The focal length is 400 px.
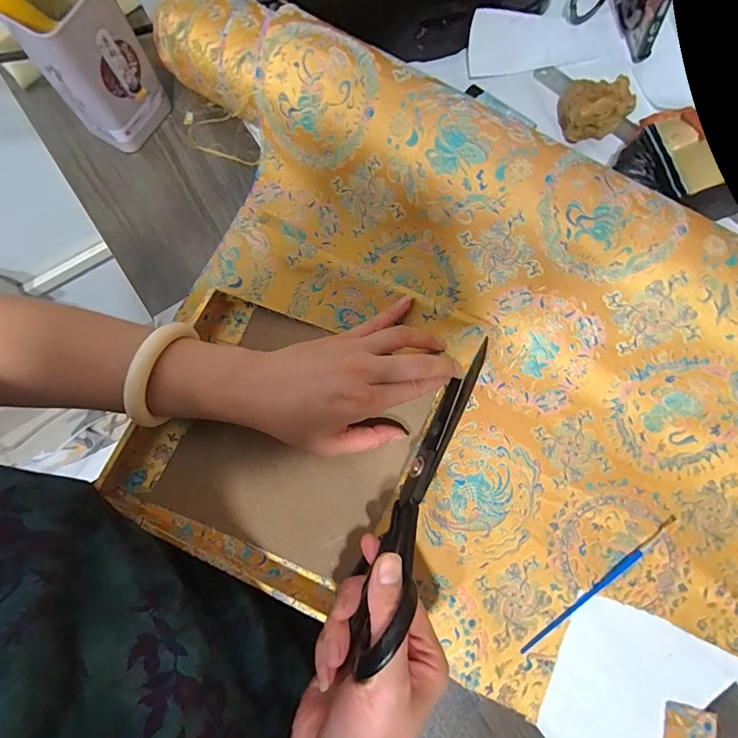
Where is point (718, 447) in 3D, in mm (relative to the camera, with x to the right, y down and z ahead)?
(291, 65, 333)

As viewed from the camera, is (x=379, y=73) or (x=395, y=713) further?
(x=379, y=73)

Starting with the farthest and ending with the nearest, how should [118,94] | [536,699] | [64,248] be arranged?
[64,248], [118,94], [536,699]

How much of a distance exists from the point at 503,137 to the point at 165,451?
36.7cm

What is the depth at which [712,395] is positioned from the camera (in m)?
0.319

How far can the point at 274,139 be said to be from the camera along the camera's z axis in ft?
1.192

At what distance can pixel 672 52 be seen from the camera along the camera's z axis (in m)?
0.421

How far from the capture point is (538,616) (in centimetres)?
31.3

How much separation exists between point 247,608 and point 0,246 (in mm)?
623

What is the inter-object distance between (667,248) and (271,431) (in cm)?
32.1

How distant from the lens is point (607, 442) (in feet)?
1.134

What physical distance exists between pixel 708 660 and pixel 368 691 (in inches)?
11.38

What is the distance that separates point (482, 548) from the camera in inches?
12.76

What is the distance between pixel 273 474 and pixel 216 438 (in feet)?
0.185

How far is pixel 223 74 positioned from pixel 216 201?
103mm

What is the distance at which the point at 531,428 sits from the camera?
0.346 metres

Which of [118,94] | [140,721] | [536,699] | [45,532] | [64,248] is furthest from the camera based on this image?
[64,248]

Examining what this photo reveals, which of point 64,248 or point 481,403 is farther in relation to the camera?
point 64,248

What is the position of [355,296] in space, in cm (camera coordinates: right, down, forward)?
(-1.1, -6.3, 34.7)

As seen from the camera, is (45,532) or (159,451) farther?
(159,451)

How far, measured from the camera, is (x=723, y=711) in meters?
0.300

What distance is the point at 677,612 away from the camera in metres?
0.317

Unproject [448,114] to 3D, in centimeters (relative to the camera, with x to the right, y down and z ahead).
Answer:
(6.2, -19.8, 31.2)
